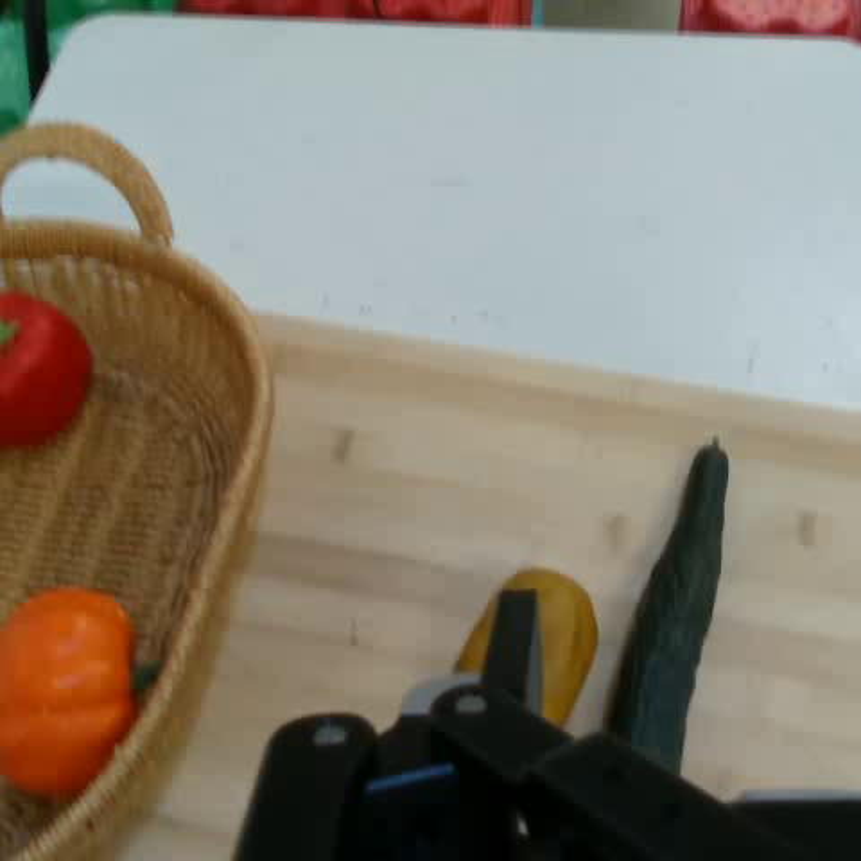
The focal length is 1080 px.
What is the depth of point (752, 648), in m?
0.513
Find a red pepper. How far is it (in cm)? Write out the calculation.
Location: (45, 354)
Opposite edges: (46, 304), (46, 440)
Apparent span = 440 - 304 = 136 px
True span ≈ 6.8 cm
Distance from the camera = focal length * true span / apparent span = 1080 * 6.8 / 136 = 54.0 cm
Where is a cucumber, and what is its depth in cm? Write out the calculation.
Location: (675, 608)
Opposite edges: (644, 594), (713, 609)
Apparent span = sqrt((713 - 644)^2 + (609 - 594)^2) = 71 px
True span ≈ 3.2 cm
Distance from the camera = focal length * true span / apparent span = 1080 * 3.2 / 71 = 48.7 cm
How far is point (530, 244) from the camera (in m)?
0.666
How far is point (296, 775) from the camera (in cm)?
11.4
